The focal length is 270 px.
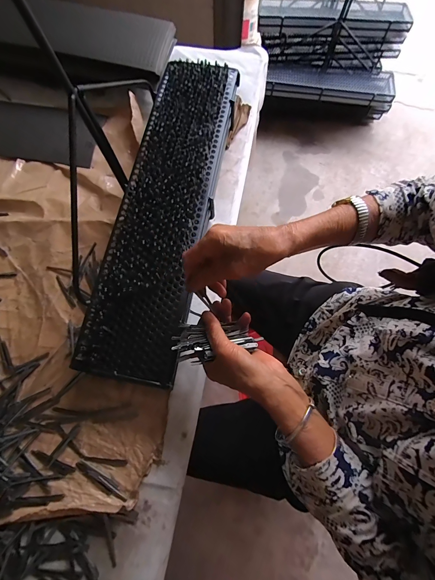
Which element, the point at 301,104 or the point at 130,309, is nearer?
the point at 130,309

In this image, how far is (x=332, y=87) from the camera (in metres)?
1.206

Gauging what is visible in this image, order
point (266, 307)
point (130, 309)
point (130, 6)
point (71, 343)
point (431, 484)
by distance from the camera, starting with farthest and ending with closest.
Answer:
1. point (130, 6)
2. point (266, 307)
3. point (71, 343)
4. point (130, 309)
5. point (431, 484)

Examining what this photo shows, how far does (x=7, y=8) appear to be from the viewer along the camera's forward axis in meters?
0.548

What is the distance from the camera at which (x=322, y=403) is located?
36.6cm

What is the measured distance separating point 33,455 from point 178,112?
1.988 ft

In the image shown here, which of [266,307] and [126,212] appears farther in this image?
[266,307]

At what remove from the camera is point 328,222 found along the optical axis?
0.332 m

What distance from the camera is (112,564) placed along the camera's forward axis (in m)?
0.364

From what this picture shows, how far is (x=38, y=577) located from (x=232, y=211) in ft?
2.030

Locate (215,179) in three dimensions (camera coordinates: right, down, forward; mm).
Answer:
(-3, -191, 472)

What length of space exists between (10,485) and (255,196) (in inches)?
46.88

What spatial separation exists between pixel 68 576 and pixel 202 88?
2.575ft

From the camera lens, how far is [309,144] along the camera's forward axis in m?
1.361

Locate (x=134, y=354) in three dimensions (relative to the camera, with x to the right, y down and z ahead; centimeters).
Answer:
(-11.9, 9.2, 38.7)

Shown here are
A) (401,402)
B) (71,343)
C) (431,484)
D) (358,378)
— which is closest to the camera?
(431,484)

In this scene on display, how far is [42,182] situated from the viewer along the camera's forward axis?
54.4 cm

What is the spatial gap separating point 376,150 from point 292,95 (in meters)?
0.516

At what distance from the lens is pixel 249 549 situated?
33.15 inches

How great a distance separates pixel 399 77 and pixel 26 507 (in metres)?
2.220

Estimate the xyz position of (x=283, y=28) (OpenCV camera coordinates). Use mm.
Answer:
(280, -1105, 1150)

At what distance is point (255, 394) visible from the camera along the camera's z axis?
30.4 cm

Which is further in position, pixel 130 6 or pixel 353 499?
pixel 130 6
